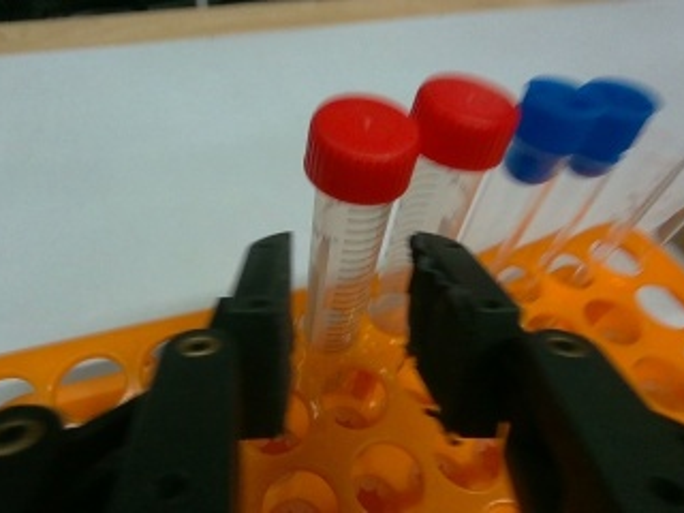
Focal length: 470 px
The distance from the camera to the spot at pixel (569, 355) comes out to 3 inches.
The distance of the spot at pixel (569, 355) from the spot at pixel (112, 225) is about 8 inches.
In camera coordinates, the spot at pixel (556, 255) has a depth of 7 inches.
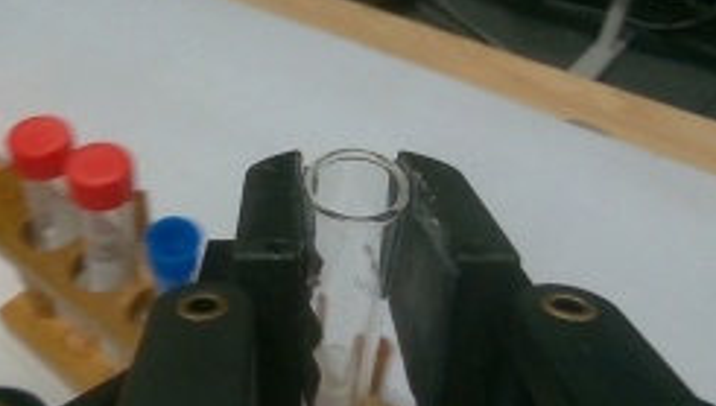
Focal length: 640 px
The distance from the camera to the spot at pixel (621, 176) comes out to 16 inches.
The distance of the spot at pixel (454, 372) from the spot at pixel (621, 176) is about 14 inches.
In camera coordinates, the spot at pixel (591, 56) has a depth of 68 inches.
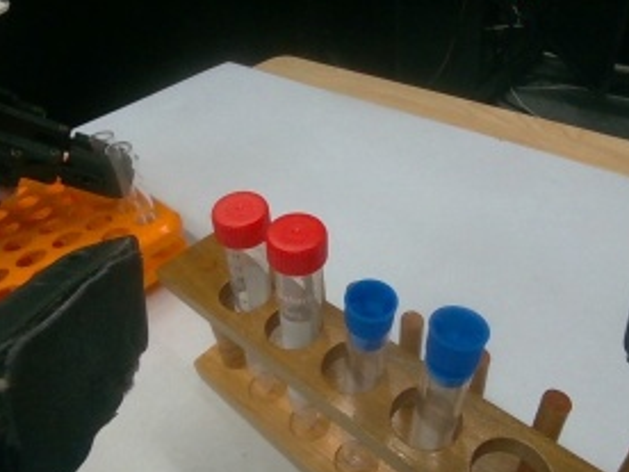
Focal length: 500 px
The distance from the camera to the spot at pixel (525, 108) comes out to 71 inches.
The distance of the spot at pixel (452, 26) from the spot at pixel (614, 457) is about 58 inches.
In camera coordinates, the spot at pixel (192, 53) has a depth of 53 inches.
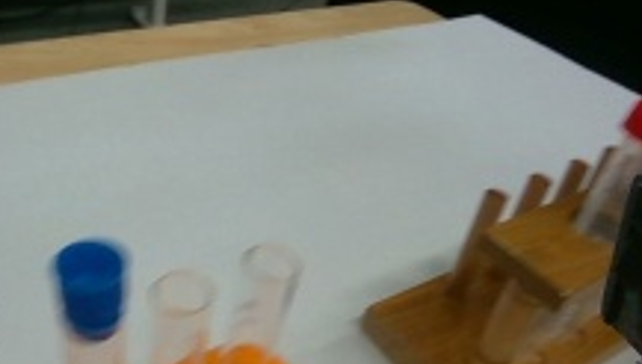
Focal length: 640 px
The distance from the camera to the spot at pixel (374, 63) comes out to 21 inches.
The distance of the spot at pixel (99, 303) from the spot at pixel (566, 356) is about 9 inches.
In camera coordinates, the spot at pixel (637, 57) has a depth of 43 inches.
